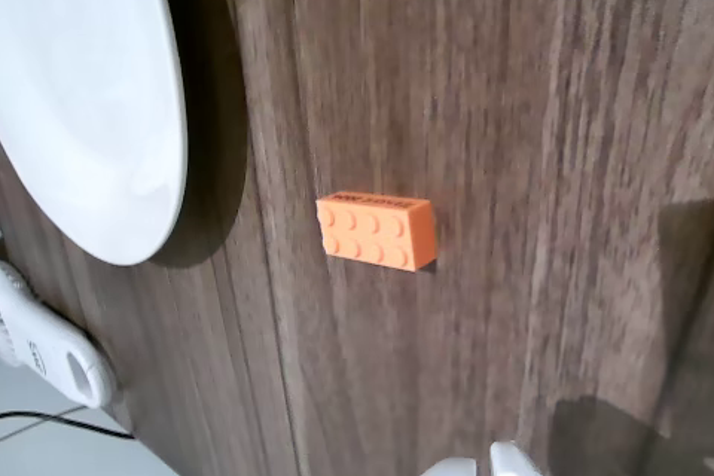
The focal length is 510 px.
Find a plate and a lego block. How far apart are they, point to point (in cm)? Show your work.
Plate: at (78, 76), depth: about 23.4 cm
Lego block: at (377, 229), depth: about 14.1 cm
Offset in the image plane: about 16.2 cm
Depth offset = 23.4 - 14.1 = 9.3 cm
Straight-line distance = sqrt(offset in the image plane^2 + depth offset^2) = sqrt(16.2^2 + 9.3^2) = 18.7 cm
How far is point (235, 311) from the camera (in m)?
0.231
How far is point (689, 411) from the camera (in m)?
0.118
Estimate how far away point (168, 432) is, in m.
0.345
